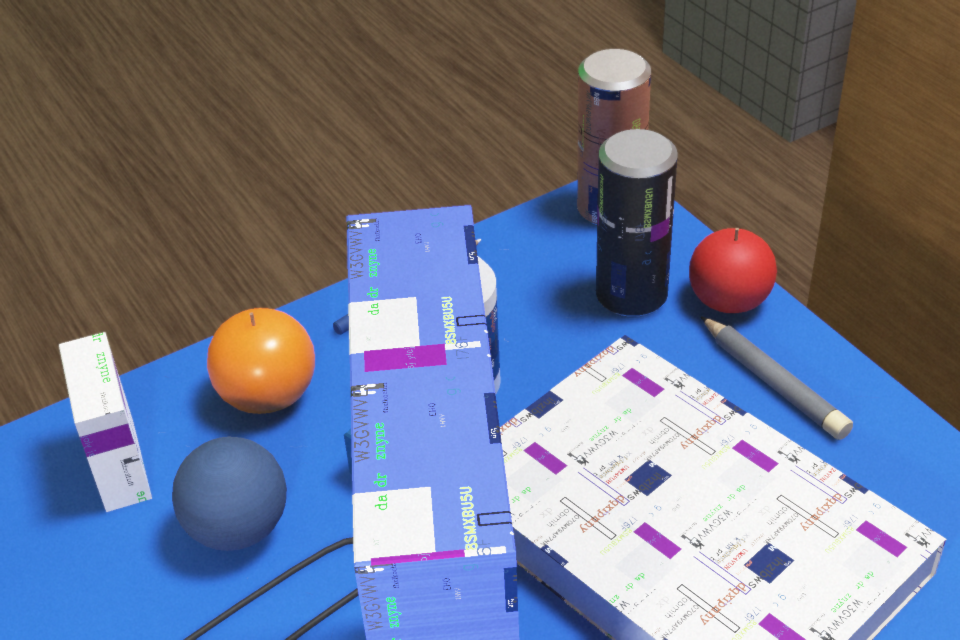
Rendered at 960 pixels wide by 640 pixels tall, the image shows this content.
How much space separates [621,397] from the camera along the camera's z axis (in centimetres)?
89.4

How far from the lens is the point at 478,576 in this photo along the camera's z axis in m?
0.484

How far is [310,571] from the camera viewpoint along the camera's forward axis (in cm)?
84.4

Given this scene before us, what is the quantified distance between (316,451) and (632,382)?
21.5 centimetres

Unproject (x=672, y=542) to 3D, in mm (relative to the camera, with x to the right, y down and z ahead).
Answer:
(113, 131, 806)

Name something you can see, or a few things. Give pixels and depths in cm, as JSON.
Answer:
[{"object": "ball", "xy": [229, 493], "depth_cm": 81.3}]

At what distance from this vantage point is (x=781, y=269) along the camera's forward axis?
2.163 m

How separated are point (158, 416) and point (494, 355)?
0.237 m

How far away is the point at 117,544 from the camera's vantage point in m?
0.866

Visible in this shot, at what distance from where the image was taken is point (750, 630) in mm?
760

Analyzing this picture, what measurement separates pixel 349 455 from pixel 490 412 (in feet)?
1.229

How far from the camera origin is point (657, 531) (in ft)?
2.666

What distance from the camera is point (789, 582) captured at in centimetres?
78.2

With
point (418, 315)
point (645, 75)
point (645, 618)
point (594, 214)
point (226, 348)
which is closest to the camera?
point (418, 315)

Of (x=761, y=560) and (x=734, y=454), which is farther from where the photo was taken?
(x=734, y=454)

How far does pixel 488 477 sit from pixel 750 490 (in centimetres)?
37.1

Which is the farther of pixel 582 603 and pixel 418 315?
pixel 582 603

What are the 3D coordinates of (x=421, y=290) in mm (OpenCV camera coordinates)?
(-25, -12, 578)
